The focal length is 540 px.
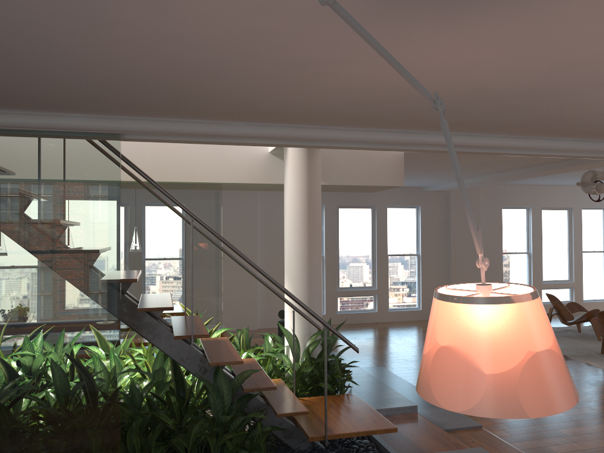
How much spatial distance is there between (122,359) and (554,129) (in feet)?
12.4

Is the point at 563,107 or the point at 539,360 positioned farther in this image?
the point at 563,107

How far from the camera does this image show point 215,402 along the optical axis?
306 cm

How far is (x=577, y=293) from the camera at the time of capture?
1194 centimetres

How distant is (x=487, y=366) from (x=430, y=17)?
929 mm

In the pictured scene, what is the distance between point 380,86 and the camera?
7.02ft

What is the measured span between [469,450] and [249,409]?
1.43m

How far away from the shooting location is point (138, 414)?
3282mm

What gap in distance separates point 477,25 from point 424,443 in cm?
303

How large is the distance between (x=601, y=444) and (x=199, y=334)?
3.56 metres

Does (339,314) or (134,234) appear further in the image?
(339,314)

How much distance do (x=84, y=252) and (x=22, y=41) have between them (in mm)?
1304

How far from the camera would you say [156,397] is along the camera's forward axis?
3.44 m

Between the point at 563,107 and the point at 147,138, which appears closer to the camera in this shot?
the point at 563,107

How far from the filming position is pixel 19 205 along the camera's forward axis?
262cm

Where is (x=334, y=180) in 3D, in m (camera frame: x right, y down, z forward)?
(0.33, -0.47, 5.50)

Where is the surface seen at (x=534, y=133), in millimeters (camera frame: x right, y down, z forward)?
(1368, -550, 3152)

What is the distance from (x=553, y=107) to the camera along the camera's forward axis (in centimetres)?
252

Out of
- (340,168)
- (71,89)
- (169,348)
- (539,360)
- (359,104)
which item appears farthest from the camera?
(340,168)

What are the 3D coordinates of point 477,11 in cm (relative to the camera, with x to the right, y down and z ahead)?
(47, -57, 142)

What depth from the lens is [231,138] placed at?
2.96 m

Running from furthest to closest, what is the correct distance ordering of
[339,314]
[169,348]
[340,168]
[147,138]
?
[339,314] → [340,168] → [169,348] → [147,138]

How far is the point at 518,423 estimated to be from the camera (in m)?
4.95
